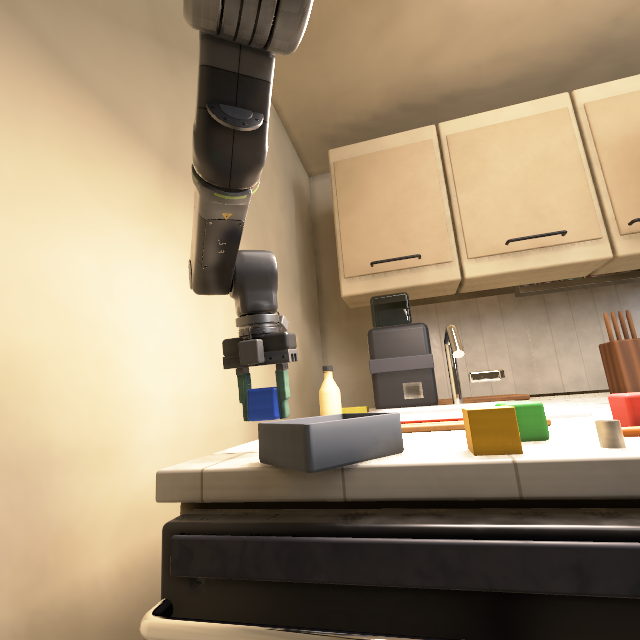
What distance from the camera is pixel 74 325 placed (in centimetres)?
66.6

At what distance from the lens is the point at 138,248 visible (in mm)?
858

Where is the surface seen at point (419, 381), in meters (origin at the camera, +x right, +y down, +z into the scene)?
(0.403, 0.249, 1.436)

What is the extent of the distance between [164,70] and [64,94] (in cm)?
46.1

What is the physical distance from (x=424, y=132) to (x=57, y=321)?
6.563 feet

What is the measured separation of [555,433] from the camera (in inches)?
20.38

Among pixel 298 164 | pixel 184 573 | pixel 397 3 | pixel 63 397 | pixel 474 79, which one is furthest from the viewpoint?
pixel 298 164

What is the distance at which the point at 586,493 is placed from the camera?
342 millimetres

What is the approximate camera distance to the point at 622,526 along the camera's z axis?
0.996 feet

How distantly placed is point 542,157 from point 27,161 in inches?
81.27

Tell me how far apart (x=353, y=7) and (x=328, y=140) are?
2.788ft

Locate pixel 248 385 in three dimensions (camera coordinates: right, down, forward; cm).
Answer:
(-11.5, 10.5, 57.0)

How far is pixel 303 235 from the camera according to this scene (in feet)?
7.996

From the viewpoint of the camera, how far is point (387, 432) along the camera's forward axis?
438 mm

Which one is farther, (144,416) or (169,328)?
(169,328)

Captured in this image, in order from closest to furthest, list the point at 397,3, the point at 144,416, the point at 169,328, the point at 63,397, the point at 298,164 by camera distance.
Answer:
the point at 63,397
the point at 144,416
the point at 169,328
the point at 397,3
the point at 298,164

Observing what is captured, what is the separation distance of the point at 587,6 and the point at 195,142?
2348 millimetres

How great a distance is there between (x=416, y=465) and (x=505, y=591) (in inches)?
4.84

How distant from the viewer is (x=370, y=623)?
0.332 m

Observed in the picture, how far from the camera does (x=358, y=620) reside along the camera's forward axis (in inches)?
13.20

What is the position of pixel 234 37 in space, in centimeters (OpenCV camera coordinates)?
(-7.3, -24.1, 30.3)

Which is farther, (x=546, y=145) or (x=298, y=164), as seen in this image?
(x=298, y=164)
